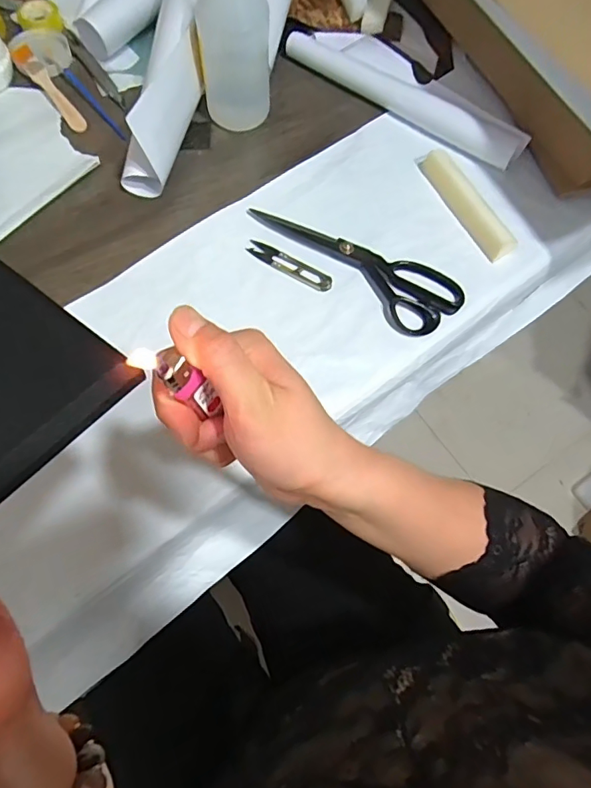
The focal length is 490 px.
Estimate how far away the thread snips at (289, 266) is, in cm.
53.2
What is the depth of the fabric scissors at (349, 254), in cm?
53.6
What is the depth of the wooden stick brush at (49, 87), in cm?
59.2
